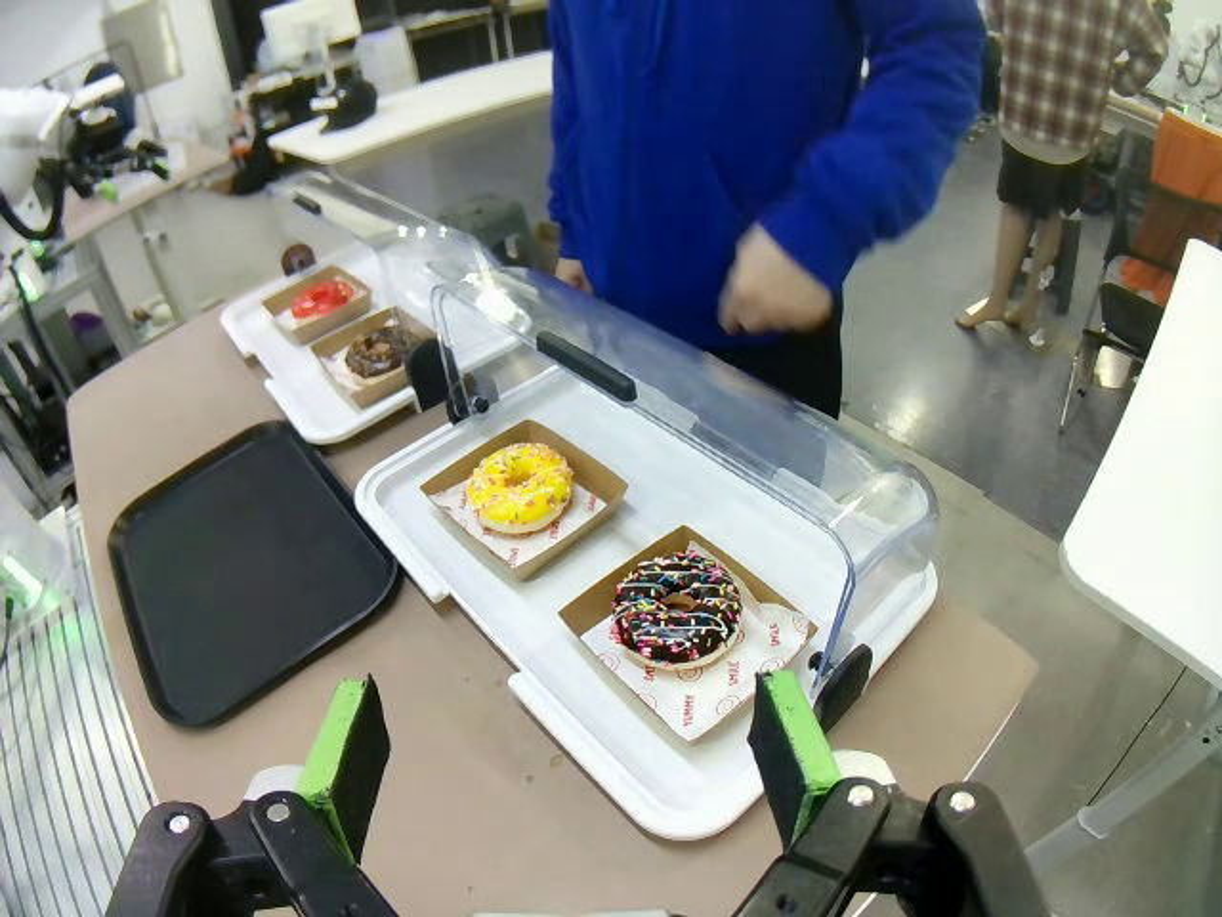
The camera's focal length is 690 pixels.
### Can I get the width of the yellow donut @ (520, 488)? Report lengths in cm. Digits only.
8.9

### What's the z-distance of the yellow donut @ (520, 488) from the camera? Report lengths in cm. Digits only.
58.2

